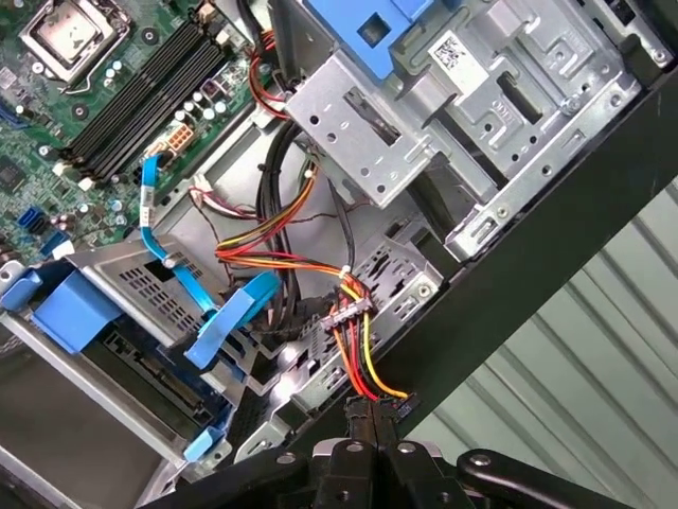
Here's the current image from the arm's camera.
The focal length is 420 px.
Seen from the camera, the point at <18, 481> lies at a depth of 18.2 cm.
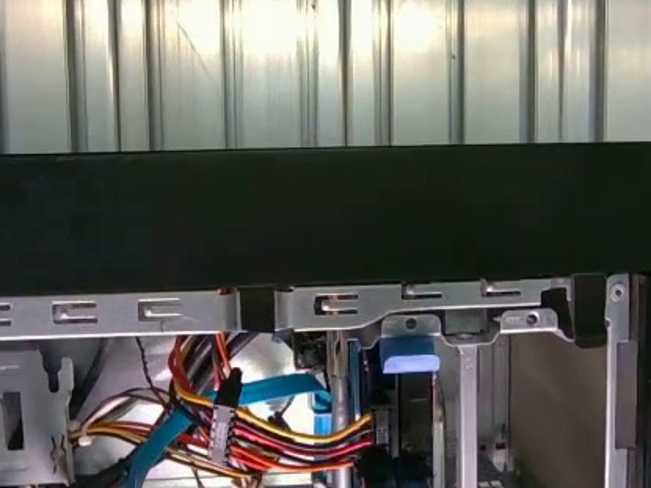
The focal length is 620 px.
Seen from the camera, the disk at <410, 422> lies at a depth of 18.7 cm.
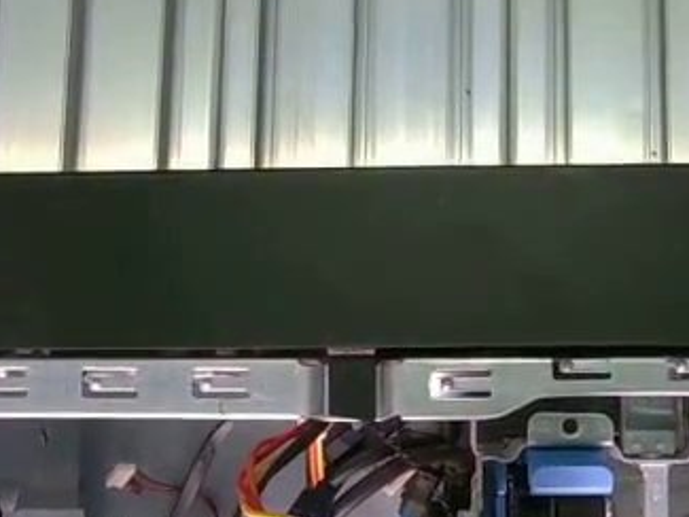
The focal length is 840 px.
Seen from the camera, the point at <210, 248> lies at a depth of 16.8 cm.
